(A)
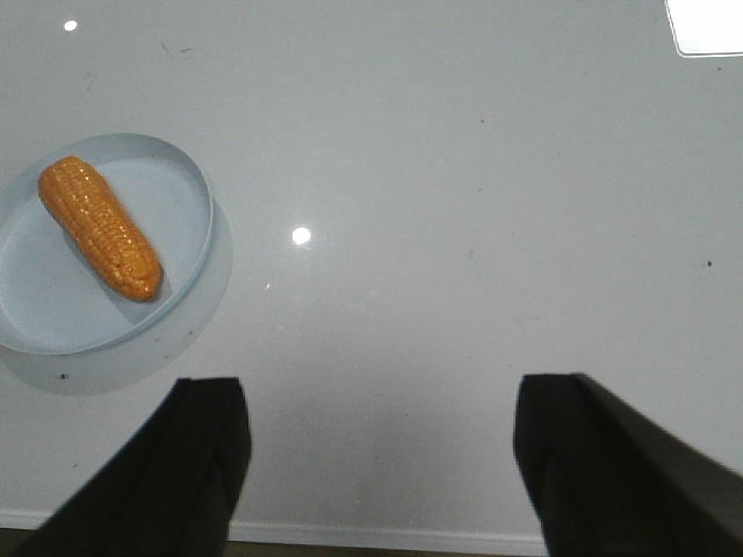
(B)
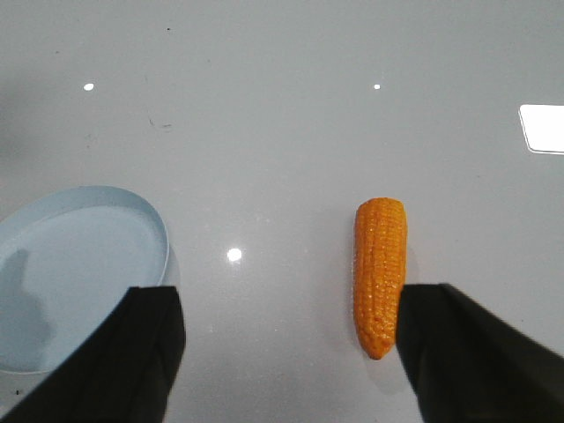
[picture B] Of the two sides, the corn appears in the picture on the right.
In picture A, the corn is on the left.
